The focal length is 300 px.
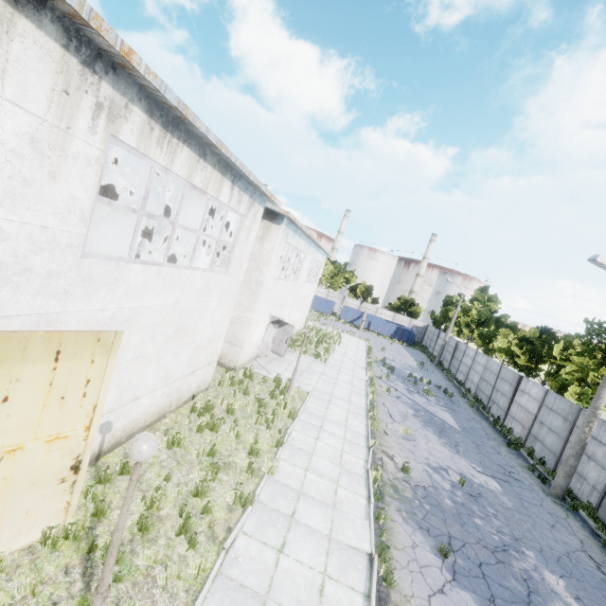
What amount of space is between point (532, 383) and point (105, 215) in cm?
2577

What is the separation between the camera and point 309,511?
790cm

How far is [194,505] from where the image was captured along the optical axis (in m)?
6.98

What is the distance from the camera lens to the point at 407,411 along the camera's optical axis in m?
17.7

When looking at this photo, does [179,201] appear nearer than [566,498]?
Yes

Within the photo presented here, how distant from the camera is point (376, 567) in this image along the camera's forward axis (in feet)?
22.2

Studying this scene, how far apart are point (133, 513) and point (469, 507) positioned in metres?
10.4

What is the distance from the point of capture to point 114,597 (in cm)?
486

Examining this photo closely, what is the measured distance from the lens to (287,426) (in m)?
11.7

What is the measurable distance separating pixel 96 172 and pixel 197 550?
7.20m

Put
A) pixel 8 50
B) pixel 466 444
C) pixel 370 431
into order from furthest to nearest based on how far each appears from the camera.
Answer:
pixel 466 444
pixel 370 431
pixel 8 50

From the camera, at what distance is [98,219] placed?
12.9m

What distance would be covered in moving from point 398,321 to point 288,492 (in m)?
47.7

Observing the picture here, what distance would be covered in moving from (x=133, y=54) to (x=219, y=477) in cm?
900

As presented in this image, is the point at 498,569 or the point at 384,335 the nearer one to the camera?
the point at 498,569

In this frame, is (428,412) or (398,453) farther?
(428,412)

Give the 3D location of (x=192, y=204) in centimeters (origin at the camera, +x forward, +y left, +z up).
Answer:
(1204, 438, 393)

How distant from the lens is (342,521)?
7.90m

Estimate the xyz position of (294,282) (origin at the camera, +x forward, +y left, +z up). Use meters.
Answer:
(20.48, 0.61, 1.38)

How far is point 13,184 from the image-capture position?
3893 millimetres

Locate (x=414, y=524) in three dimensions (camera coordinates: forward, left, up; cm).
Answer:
(873, -320, -637)

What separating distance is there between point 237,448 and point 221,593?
413 centimetres

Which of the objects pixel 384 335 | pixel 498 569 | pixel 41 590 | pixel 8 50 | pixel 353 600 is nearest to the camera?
pixel 8 50
